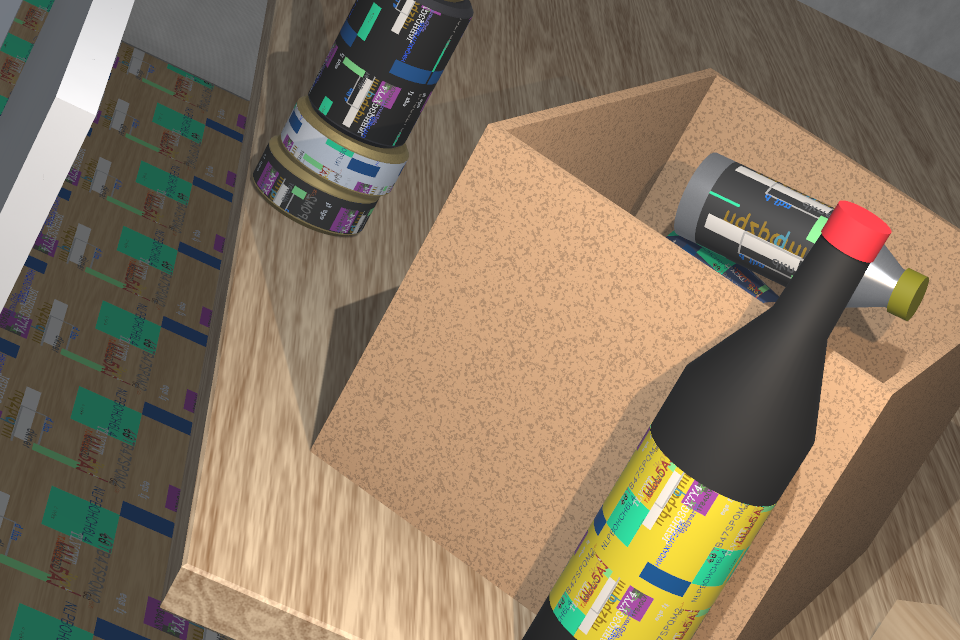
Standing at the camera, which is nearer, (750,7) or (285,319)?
(285,319)

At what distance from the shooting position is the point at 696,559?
4.352 ft

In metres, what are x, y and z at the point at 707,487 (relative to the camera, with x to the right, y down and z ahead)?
(0.114, 0.084, 1.311)

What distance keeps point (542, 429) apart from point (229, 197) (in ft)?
9.235

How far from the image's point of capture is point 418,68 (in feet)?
5.704

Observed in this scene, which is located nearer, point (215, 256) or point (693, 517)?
point (693, 517)

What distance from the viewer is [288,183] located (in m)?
1.767

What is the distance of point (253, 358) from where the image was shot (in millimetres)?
1556

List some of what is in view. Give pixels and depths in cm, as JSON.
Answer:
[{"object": "bottle", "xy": [779, 232], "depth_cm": 160.1}]

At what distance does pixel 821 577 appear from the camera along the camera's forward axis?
1.606 metres

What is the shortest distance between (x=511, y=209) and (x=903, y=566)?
0.503m

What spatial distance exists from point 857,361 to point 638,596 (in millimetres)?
451

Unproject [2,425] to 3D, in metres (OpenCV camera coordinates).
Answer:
(-0.583, 0.129, 3.201)

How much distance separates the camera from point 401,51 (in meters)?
1.729

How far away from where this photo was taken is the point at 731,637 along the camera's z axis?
4.603ft

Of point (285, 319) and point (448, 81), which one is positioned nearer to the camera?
point (285, 319)

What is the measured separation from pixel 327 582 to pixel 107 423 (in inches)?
79.21

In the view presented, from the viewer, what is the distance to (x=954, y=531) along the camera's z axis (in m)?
1.878
